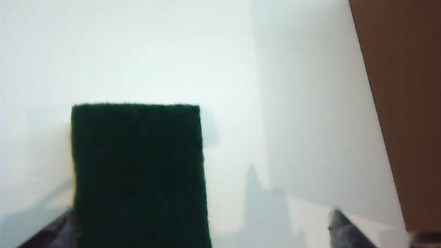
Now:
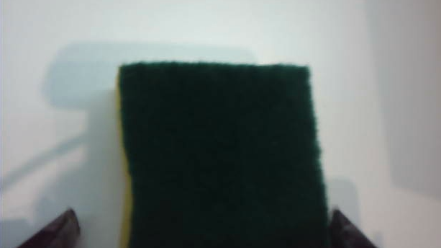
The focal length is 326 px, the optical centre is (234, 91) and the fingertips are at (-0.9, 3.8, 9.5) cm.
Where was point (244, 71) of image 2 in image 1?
[155, 109]
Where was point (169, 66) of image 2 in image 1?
[105, 106]
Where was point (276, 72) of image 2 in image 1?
[177, 109]
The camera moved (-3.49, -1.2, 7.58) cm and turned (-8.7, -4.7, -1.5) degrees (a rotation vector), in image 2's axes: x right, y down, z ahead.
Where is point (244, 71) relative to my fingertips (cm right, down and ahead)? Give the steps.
Match in image 1: (155, 109)
Lens distortion: small
With the camera's turn undone = (155, 109) rotated by (8.7, 4.7, 1.5) degrees = (183, 58)
Shift in x = 183 - 244 = -61 px
Pixels from centre = 183 - 234 = -51 px
Depth = (focal length * move right - pixels from centre * move ahead) / shift = (326 * (-3.49) - (-51) * 7.58) / (-61) = (-1137.74 - (-386.58)) / (-61) = -751.16 / (-61) = 12.3 cm
Right of the camera = (x - centre x) * depth / focal length = (244 - 234) * 12.3 / 326 = 0.4 cm
Down from the camera = (y - centre y) * depth / focal length = (71 - 91) * 12.3 / 326 = -0.8 cm
From the fingertips = (right, down, depth) - fingertips = (0.4, -0.8, 12.3) - (-0.9, 3.8, 9.5) = (1.3, -4.6, 2.8) cm
Between the fingers? no
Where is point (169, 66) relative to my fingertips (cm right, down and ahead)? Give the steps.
Match in image 1: (105, 106)
Lens distortion: small
With the camera's turn undone = (105, 106) rotated by (8.7, 4.7, 1.5) degrees = (135, 54)
Shift in x = 135 - 169 = -34 px
Pixels from centre = 135 - 234 = -99 px
Depth = (focal length * move right - pixels from centre * move ahead) / shift = (326 * (-3.49) - (-99) * 7.58) / (-34) = (-1137.74 - (-750.42)) / (-34) = -387.32 / (-34) = 11.4 cm
Right of the camera = (x - centre x) * depth / focal length = (169 - 234) * 11.4 / 326 = -2.3 cm
Down from the camera = (y - centre y) * depth / focal length = (66 - 91) * 11.4 / 326 = -0.9 cm
From the fingertips = (right, down, depth) - fingertips = (-2.3, -0.9, 11.4) - (-0.9, 3.8, 9.5) = (-1.4, -4.7, 1.9) cm
Between the fingers? no
